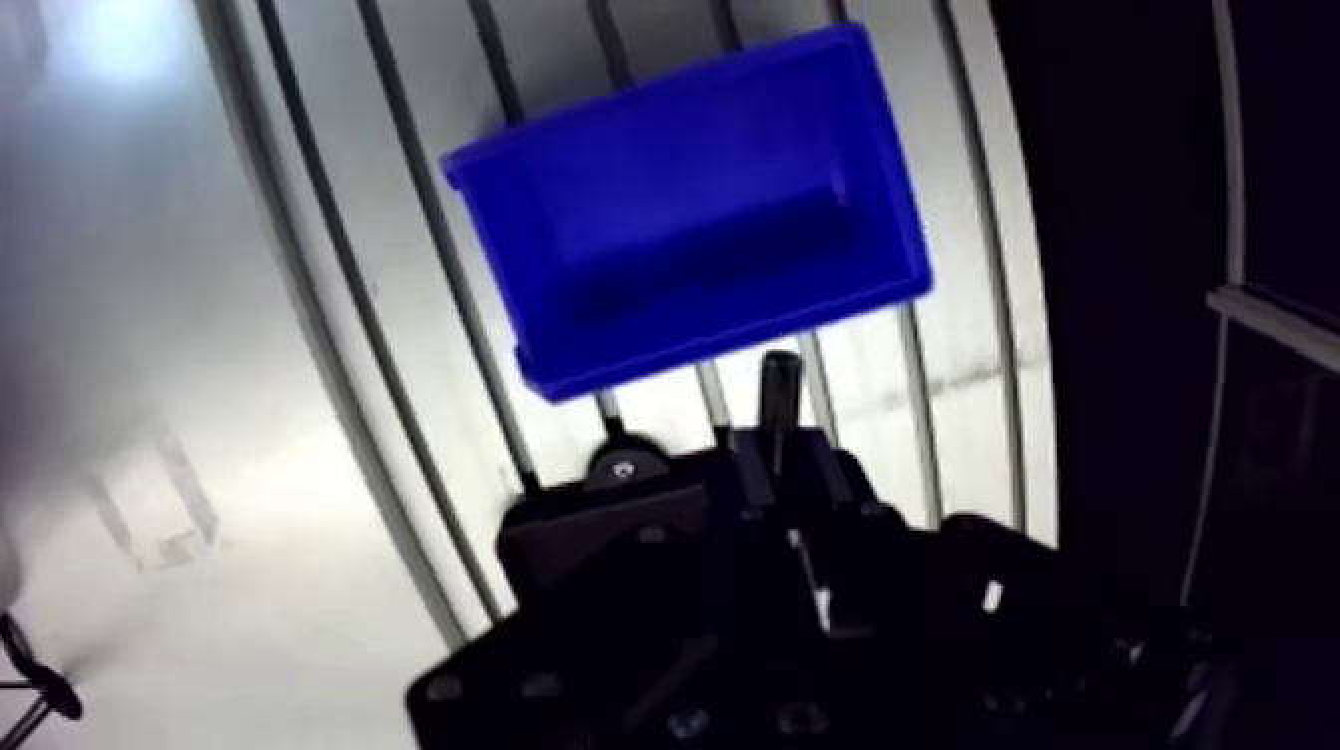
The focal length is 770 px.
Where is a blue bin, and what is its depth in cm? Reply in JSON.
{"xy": [694, 210], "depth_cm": 33.2}
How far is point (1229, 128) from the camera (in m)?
1.138
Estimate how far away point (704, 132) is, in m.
0.319
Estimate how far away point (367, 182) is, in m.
0.333
